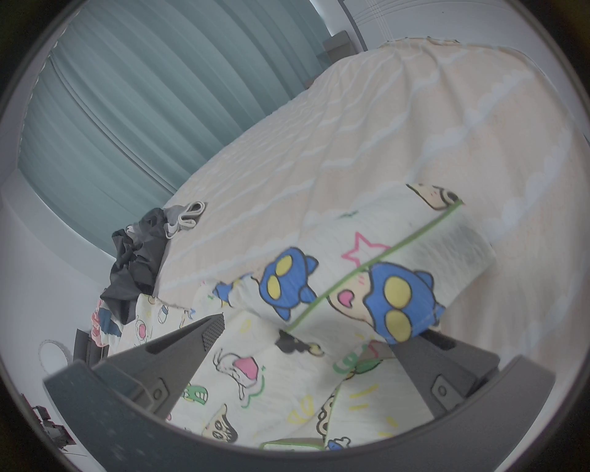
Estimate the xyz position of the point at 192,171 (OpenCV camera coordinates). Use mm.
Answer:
(-843, -540, 1128)

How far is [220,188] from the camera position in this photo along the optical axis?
0.408 metres

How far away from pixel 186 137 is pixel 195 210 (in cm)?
101.2

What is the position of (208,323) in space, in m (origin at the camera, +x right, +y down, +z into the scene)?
(-0.046, 0.047, 0.072)

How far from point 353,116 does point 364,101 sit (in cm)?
3.6

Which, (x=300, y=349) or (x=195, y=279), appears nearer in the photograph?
(x=300, y=349)

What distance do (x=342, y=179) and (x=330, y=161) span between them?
5.4 cm

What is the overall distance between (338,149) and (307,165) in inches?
1.99

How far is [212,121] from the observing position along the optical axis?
91.8 cm

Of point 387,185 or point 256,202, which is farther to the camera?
point 256,202

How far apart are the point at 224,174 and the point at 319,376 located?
0.550 meters

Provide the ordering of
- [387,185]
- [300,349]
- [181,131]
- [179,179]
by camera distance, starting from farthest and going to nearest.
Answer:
1. [179,179]
2. [181,131]
3. [387,185]
4. [300,349]

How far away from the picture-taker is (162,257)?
0.408 meters

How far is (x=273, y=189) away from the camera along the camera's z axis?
0.238 m

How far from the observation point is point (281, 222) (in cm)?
18.5

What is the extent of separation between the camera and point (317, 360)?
0.083 m

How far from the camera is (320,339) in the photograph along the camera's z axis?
86mm

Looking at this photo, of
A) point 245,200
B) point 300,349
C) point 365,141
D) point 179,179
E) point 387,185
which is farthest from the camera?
point 179,179

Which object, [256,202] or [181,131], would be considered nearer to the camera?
[256,202]

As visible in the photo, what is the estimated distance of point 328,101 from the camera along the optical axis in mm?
310

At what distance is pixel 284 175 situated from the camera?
0.805ft

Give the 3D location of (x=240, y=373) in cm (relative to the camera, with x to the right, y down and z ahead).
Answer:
(-4.4, 11.2, 10.1)

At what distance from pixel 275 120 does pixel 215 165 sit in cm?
33.8
